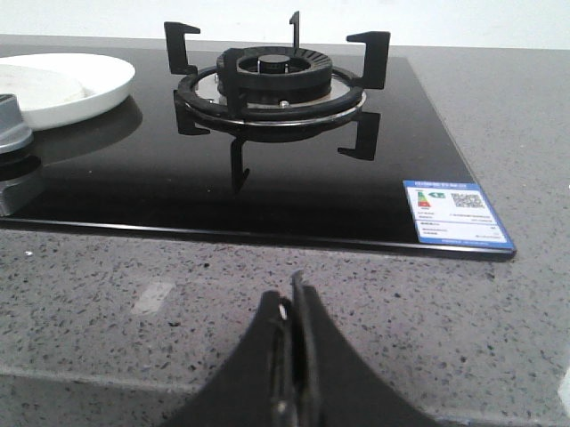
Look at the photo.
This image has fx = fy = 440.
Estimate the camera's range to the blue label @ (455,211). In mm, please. 250 mm from the camera.
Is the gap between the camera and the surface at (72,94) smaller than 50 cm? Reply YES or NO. YES.
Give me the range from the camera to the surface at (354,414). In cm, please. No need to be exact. The depth is 6 cm.
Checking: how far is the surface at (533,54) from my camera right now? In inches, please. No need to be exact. It's about 24 in away.
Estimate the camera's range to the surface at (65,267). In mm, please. It's 216 mm away.
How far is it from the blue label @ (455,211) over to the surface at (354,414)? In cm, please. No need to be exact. My estimate is 21 cm.
